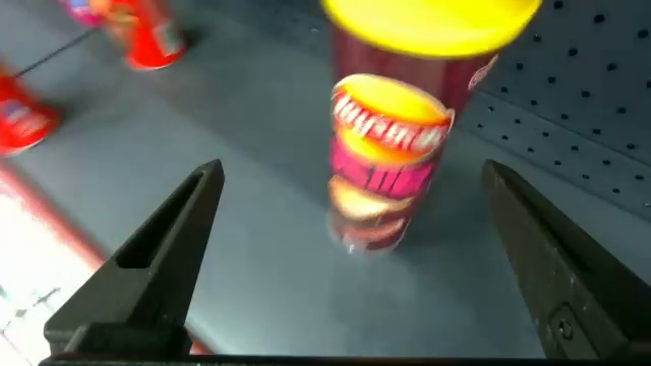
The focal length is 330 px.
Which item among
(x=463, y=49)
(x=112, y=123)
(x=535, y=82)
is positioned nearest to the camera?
(x=463, y=49)

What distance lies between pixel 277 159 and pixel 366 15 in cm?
23.0

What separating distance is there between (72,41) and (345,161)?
1.423ft

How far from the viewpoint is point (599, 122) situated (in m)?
0.24

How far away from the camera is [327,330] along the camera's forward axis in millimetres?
241

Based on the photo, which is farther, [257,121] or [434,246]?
[257,121]

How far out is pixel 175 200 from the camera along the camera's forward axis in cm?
9.9

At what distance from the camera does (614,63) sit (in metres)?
0.21

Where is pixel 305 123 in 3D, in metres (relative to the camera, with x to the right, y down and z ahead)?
(-0.020, -0.063, 0.340)

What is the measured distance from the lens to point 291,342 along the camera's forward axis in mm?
236

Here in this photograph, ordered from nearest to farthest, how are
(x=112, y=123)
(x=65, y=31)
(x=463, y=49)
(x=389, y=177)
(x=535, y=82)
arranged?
(x=463, y=49)
(x=389, y=177)
(x=535, y=82)
(x=112, y=123)
(x=65, y=31)

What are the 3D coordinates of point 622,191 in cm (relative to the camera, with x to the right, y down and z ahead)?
(24.1, 0.5, 27.3)

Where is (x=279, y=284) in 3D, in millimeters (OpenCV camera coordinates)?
(-36, 76, 258)

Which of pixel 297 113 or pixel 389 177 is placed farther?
pixel 297 113

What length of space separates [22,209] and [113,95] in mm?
138

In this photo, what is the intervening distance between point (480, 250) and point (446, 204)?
0.151 feet

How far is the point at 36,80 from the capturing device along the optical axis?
1.183 feet

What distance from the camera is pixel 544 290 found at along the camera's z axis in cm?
8.8

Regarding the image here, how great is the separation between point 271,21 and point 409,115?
0.32 meters

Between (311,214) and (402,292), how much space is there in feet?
0.32

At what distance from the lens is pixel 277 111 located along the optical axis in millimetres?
347

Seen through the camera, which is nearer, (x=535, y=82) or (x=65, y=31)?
(x=535, y=82)

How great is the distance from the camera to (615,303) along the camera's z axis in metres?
0.07
